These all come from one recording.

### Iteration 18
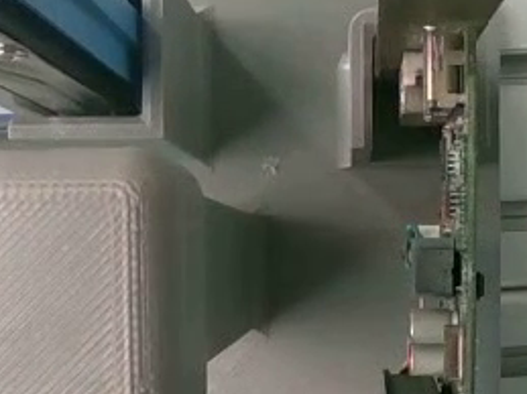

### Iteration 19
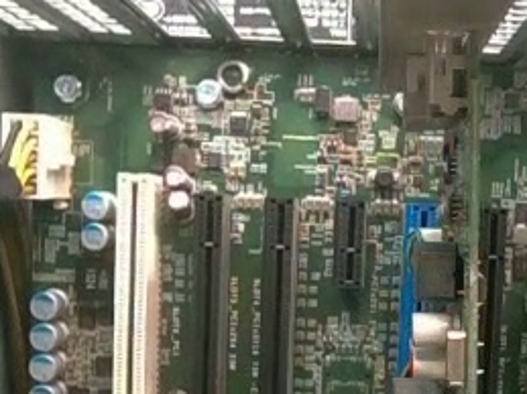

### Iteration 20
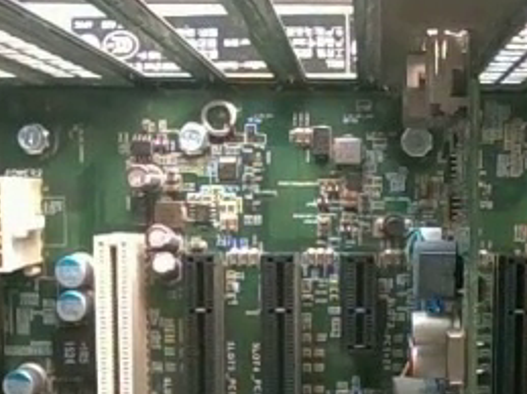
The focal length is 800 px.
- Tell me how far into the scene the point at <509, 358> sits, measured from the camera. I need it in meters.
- 0.20m
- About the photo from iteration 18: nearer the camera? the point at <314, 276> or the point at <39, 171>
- the point at <39, 171>
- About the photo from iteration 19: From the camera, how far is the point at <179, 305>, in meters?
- 0.24m
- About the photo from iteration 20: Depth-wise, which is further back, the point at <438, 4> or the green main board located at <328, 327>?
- the green main board located at <328, 327>
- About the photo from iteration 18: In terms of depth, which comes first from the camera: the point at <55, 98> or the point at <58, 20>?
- the point at <58, 20>
